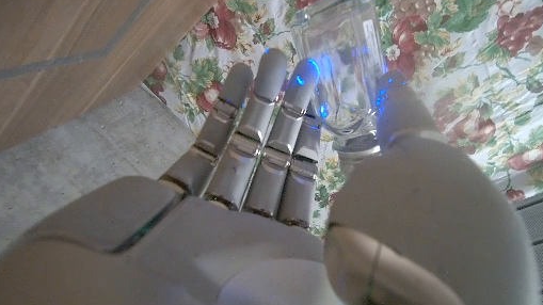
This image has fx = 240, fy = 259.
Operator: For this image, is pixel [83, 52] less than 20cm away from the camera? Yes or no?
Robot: no
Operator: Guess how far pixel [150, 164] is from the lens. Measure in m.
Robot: 0.628
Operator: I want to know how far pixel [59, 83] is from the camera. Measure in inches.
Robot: 13.9
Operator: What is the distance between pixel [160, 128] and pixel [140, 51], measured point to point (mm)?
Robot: 275
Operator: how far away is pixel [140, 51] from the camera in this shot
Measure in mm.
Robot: 469
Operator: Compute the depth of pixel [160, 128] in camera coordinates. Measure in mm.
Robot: 710
